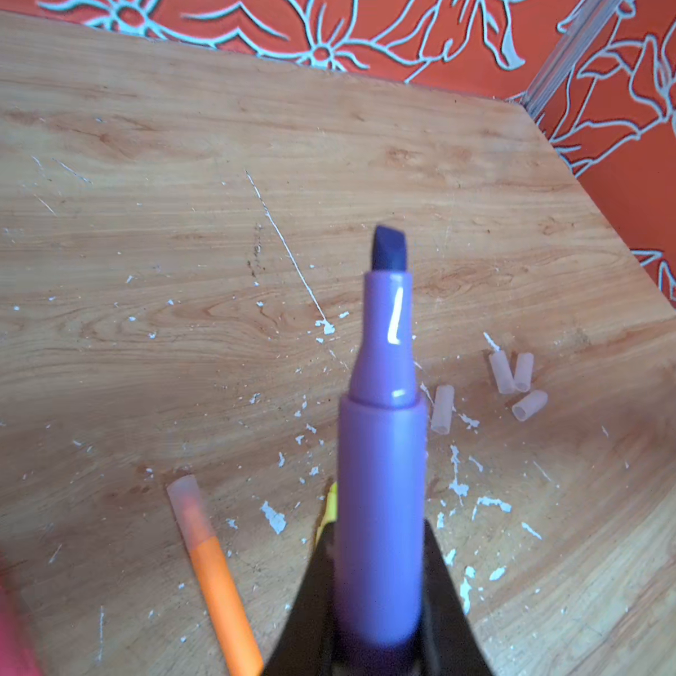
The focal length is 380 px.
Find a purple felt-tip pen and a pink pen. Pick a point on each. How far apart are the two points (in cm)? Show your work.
Purple felt-tip pen: at (383, 409), depth ≈ 5.8 cm
Pink pen: at (0, 649), depth ≈ 16.5 cm
Difference in the image plane ≈ 20.1 cm
Depth difference = 16.5 − 5.8 = 10.7 cm
Straight-line distance = √(difference in the image plane² + depth difference²) = √(20.1² + 10.7²) = 22.8 cm
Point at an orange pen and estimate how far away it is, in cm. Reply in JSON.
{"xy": [203, 545], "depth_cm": 20.8}
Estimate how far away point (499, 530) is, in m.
0.288
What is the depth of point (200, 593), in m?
0.205
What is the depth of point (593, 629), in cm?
27.8
